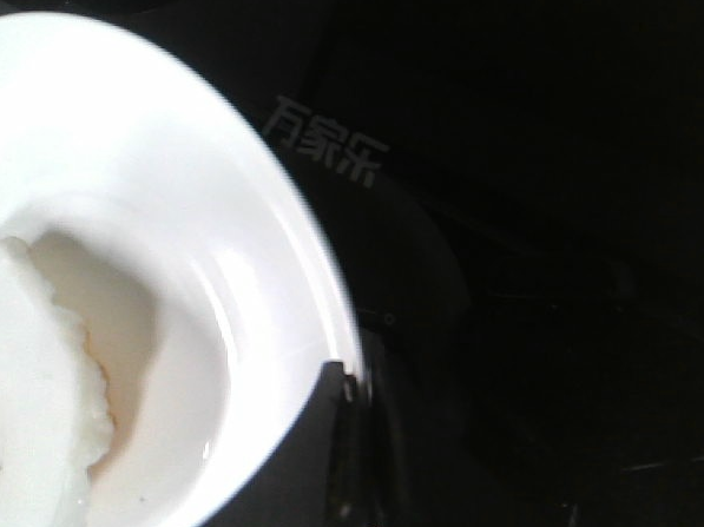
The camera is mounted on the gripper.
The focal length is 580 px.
Could you estimate how far the shallow white plate near (274,222) is from the camera? Round it. Say it as you would aloud.
Five inches
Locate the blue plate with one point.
Not visible
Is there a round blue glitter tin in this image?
Nope
How far into the scene is point (188,244), counting from the camera? Round it. Say it as you would aloud.
Six inches
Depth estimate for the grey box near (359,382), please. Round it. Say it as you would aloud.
Not found
Can you tell me whether point (224,350) or point (420,330) is closer to the camera?
Point (224,350)
